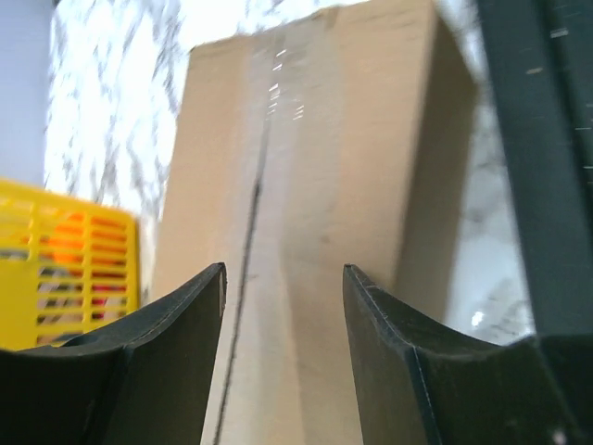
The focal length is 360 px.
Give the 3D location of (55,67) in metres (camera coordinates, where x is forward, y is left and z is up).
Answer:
(0.664, 0.451, 0.295)

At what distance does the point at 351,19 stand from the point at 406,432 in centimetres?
16.4

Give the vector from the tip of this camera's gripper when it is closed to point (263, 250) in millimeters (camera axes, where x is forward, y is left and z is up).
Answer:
(35, 12, 7)

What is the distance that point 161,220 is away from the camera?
237mm

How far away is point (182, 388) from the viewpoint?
9.6 centimetres

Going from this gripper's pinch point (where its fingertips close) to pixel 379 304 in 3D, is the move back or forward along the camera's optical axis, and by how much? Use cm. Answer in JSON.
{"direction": "back", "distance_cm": 5.0}

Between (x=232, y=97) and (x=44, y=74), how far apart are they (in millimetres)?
686

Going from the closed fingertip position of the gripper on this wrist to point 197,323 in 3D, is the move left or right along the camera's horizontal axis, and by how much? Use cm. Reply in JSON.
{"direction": "left", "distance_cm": 2.4}

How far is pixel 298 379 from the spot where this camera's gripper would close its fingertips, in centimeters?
5.4

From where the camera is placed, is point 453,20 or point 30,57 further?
point 30,57

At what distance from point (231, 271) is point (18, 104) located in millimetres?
685

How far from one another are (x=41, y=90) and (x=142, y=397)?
2.648ft

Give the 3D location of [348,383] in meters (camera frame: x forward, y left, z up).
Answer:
(0.151, -0.021, -0.065)

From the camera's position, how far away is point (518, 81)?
8.48 inches

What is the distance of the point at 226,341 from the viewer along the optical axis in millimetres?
194

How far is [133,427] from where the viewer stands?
0.070 meters

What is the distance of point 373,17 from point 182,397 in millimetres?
164

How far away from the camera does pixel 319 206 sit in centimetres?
16.7

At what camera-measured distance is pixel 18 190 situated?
1.095 ft

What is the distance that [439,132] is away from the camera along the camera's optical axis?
0.548 feet

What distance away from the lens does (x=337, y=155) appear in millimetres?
164

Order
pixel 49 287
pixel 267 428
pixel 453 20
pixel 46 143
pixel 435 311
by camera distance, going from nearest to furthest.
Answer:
pixel 267 428, pixel 435 311, pixel 453 20, pixel 49 287, pixel 46 143

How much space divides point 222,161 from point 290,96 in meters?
0.055

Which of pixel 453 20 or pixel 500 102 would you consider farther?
pixel 453 20

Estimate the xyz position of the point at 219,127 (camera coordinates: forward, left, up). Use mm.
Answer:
(212, 47, 58)

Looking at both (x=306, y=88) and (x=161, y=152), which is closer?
(x=306, y=88)

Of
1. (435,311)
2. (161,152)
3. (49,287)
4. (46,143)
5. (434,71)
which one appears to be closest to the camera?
(434,71)
